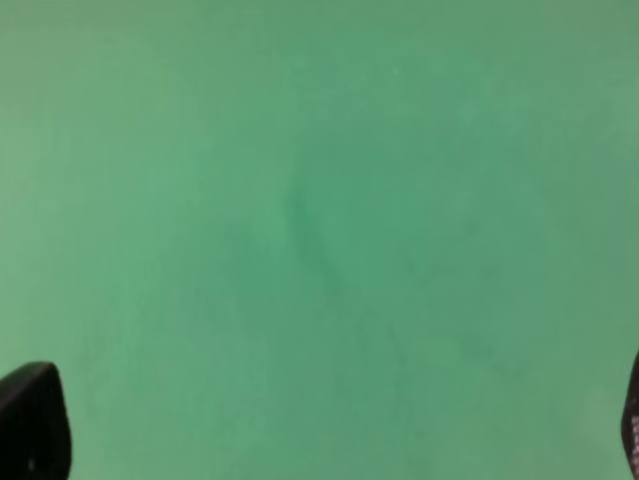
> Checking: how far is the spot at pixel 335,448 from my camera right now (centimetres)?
34 cm.
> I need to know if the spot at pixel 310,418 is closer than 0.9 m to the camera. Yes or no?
Yes.
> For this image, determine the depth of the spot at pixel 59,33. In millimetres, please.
509 mm.
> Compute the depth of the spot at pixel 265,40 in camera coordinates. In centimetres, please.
50 cm.
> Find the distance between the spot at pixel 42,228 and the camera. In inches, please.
17 in.
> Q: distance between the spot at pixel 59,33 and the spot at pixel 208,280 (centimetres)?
25 cm.
